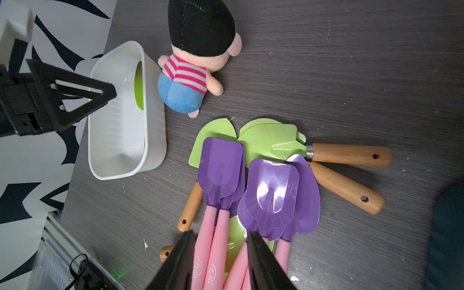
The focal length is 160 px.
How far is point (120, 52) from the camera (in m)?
0.335
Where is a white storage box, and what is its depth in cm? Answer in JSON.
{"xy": [126, 129], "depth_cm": 39.1}
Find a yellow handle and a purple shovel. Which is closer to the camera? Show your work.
Yellow handle: at (355, 192), depth ≈ 18.2 cm
Purple shovel: at (305, 221), depth ≈ 21.3 cm
Depths: 18.2 < 21.3
Answer: yellow handle
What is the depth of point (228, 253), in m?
0.253
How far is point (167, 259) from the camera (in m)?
0.071
